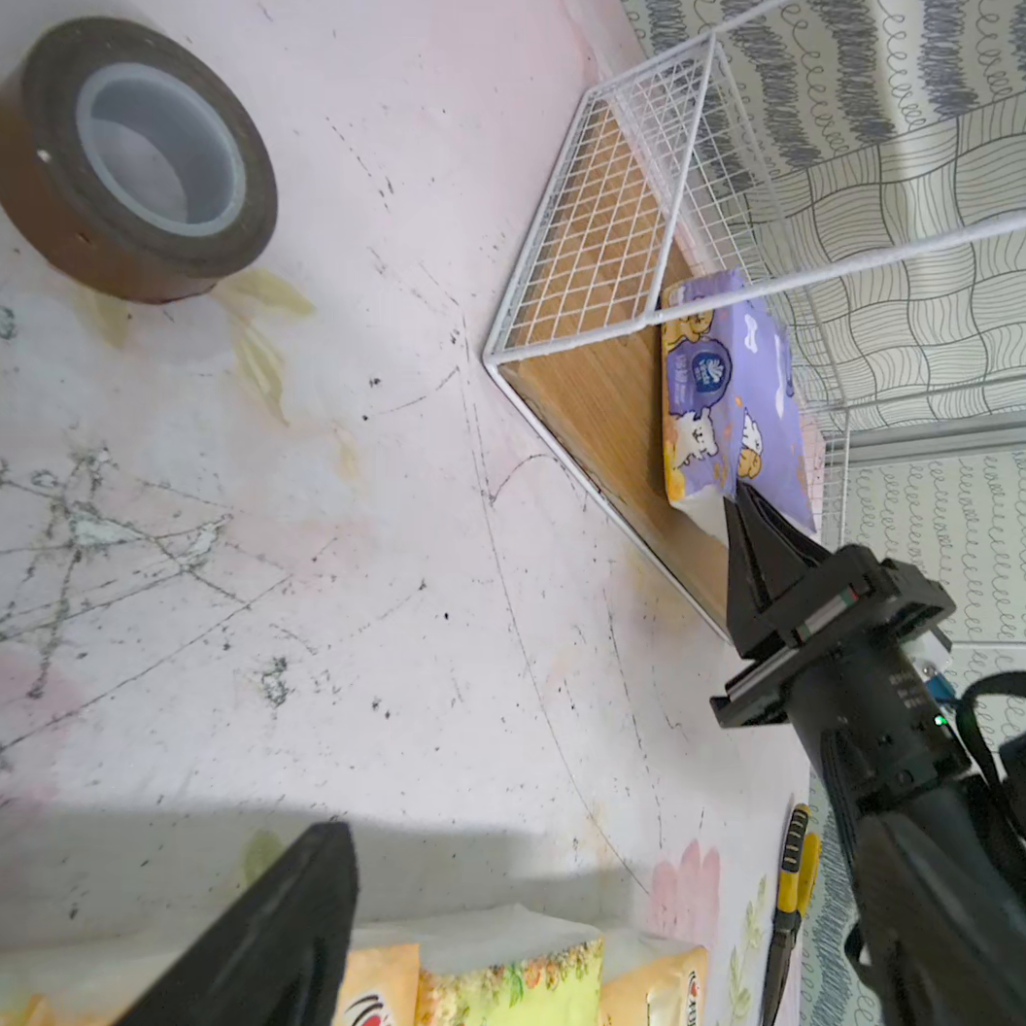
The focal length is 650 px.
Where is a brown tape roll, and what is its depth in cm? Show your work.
Location: (155, 164)
Edges: (42, 254), (218, 78)
Apparent size = sqrt((218 - 42)^2 + (254 - 78)^2) = 249 px
Real size: about 6.0 cm
Distance = focal length * real size / apparent size = 650 * 6.0 / 249 = 15.7 cm
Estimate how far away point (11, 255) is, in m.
0.15
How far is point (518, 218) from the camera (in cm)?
31.9
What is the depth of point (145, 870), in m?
0.17
